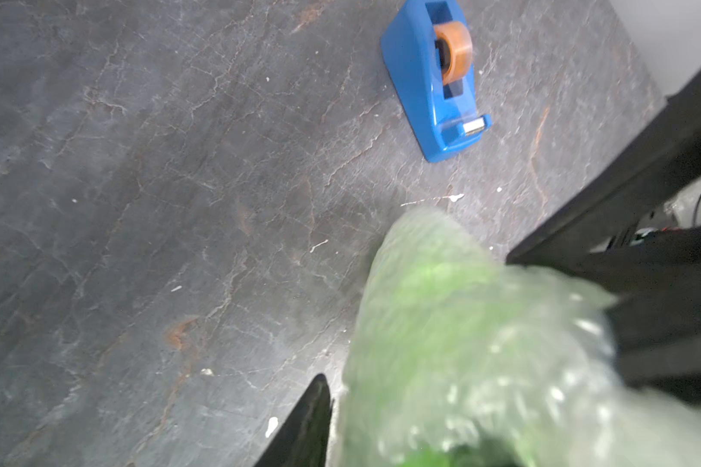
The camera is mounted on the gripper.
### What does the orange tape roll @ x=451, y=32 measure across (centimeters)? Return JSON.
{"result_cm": 2.4}

